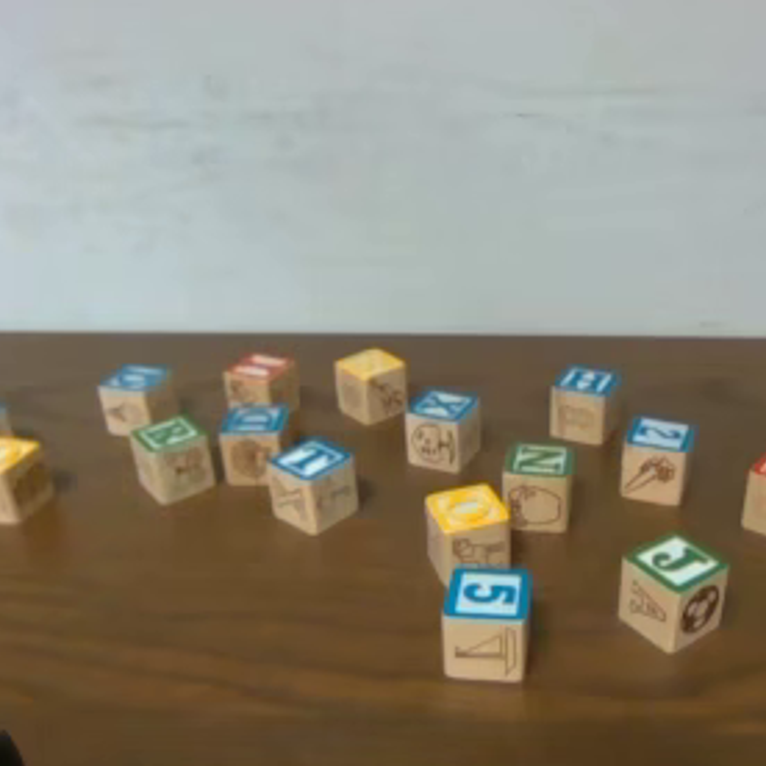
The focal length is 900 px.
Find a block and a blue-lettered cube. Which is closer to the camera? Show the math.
Block: at (673, 578), depth ≈ 34.1 cm
Blue-lettered cube: at (442, 420), depth ≈ 45.4 cm
Depths: 34.1 < 45.4
Closer: block
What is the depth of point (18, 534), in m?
0.428
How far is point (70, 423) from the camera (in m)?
0.521
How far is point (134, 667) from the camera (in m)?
0.350
